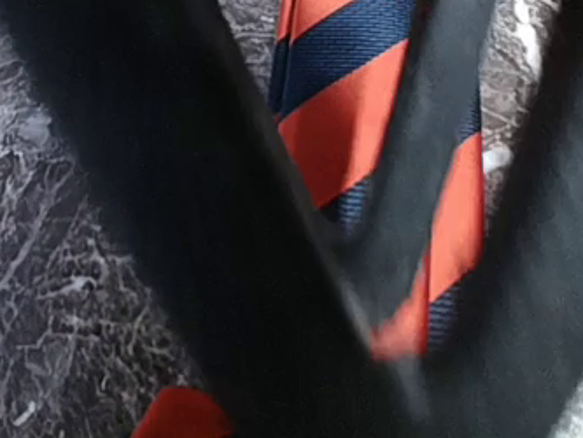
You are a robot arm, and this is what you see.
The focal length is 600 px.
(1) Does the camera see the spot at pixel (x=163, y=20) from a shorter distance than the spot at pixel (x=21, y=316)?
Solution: yes
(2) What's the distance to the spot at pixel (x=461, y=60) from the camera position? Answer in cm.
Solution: about 8.2 centimetres
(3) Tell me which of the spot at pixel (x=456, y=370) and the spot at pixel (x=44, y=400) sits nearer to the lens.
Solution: the spot at pixel (x=456, y=370)
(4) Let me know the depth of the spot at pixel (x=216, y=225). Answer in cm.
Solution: about 3.4 centimetres
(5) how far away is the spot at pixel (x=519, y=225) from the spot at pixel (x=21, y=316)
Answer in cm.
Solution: about 12.0 centimetres
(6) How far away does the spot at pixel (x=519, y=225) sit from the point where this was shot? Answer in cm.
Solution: about 3.5 centimetres
